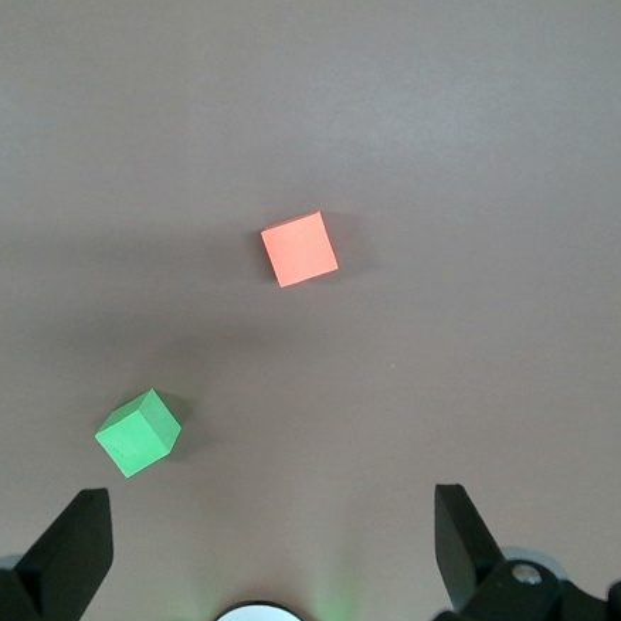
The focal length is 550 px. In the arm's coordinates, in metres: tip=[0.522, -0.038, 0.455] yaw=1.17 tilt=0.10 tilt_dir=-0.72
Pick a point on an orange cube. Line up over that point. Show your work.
Orange cube: at (298, 244)
Going straight down, the gripper lands at: (307, 270)
Gap right in the image ≈ -0.009 m
Gap up in the image ≈ 0.026 m
Image right, in the arm's axes = (cos(yaw), sin(yaw)) = (cos(1.17), sin(1.17)) = (0.390, 0.921)
Image up, in the arm's axes = (-sin(yaw), cos(yaw)) = (-0.921, 0.390)
Move = gap right * image right + gap up * image up = -0.009 * (0.390, 0.921) + 0.026 * (-0.921, 0.390) = (-0.027, 0.002) m
Goal = tip + move = (0.522, -0.038) + (-0.027, 0.002) = (0.495, -0.036) m
Distance to move = sqrt((-0.027)^2 + 0.002^2) = 0.027 m
Lined up to begin with (within 0.02 m)? 0.027 >= 0.02, so no
